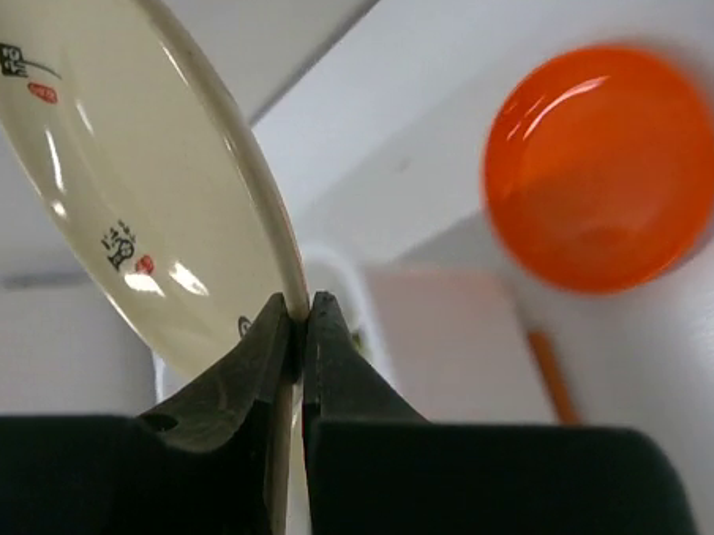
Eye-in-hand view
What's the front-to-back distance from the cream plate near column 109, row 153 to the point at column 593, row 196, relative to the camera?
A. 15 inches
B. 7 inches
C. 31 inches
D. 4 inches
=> B
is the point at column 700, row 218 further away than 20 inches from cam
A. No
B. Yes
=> A
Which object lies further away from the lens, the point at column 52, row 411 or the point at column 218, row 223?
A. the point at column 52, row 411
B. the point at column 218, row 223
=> A
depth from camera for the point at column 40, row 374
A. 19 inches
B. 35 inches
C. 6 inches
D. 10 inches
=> B
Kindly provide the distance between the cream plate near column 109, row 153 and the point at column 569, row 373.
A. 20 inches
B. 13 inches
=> B
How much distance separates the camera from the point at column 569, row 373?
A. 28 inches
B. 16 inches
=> B
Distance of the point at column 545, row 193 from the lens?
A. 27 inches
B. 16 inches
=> B
